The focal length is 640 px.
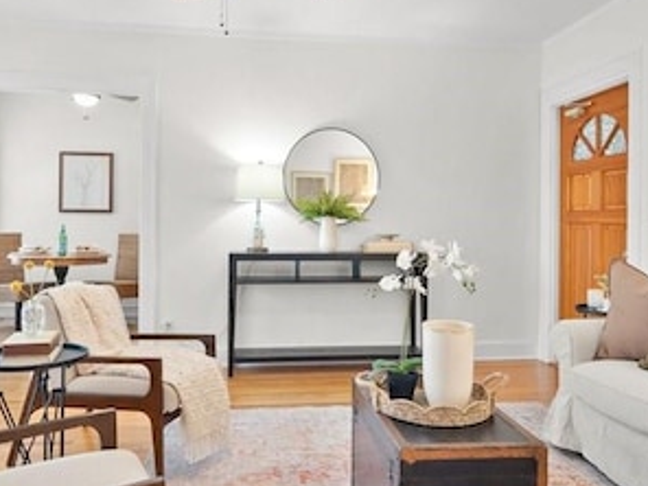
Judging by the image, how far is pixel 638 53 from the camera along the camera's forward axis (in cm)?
401

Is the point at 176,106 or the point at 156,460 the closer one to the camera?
the point at 156,460

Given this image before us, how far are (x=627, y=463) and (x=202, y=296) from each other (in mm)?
3242

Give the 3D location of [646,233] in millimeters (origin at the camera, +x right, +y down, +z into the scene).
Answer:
(1962, -66, 3957)

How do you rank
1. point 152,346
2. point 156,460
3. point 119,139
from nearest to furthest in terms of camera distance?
point 156,460 < point 152,346 < point 119,139

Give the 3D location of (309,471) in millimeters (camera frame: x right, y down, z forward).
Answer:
(-68, 1024, 2920)

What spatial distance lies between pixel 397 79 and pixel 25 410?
3.73 meters

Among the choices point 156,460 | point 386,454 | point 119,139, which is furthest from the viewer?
point 119,139

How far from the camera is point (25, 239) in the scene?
287 inches

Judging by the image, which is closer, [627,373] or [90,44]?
[627,373]

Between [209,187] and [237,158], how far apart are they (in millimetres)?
316

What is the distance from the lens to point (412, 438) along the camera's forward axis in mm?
1978

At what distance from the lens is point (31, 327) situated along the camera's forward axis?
2.70m

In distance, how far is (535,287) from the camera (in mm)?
5404

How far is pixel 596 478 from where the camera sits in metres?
2.90

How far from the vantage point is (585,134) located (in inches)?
193

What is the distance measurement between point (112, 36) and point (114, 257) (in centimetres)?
316

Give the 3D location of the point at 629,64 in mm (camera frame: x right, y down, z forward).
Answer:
(1935, -1139, 4092)

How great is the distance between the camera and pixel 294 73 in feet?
16.6

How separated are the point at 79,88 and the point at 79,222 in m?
2.98

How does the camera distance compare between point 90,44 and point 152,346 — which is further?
point 90,44

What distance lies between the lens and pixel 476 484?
1.89 metres

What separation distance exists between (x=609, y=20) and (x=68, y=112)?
5.73m
